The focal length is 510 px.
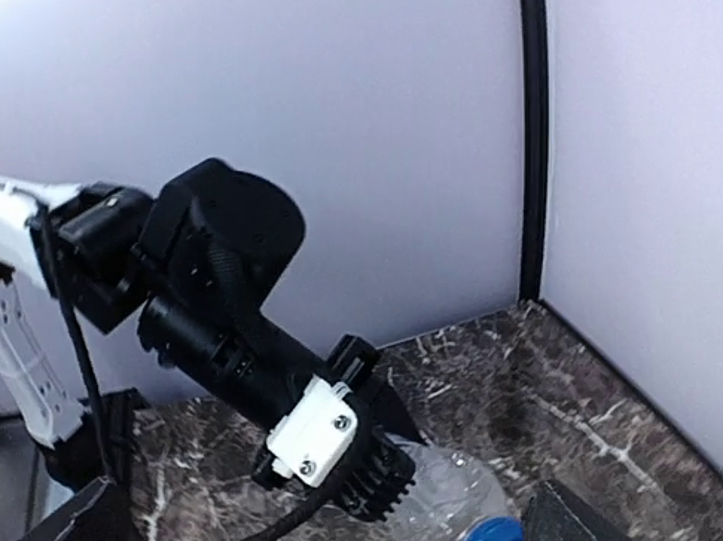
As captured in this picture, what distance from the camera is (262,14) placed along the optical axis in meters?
0.583

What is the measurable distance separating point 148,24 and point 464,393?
26.09 inches

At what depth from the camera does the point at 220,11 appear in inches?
22.22

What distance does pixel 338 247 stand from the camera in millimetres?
776

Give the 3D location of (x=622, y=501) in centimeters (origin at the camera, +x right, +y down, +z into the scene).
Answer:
(32.2, 28.2, 52.6)

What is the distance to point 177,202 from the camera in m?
0.232

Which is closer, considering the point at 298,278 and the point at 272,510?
the point at 272,510

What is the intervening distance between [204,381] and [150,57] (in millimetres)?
470

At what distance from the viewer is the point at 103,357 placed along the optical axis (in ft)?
2.443

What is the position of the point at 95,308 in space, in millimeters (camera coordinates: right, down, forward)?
(-151, 23, 263)

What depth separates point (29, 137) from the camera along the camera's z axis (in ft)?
1.806

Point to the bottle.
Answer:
[448,488]

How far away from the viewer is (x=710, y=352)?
527 millimetres

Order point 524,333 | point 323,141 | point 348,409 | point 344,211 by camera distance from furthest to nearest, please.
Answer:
point 524,333 > point 344,211 > point 323,141 > point 348,409

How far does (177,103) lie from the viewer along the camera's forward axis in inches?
23.67

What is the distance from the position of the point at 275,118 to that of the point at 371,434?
1.752ft

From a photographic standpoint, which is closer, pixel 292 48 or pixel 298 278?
pixel 292 48

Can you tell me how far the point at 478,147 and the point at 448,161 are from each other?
0.056m
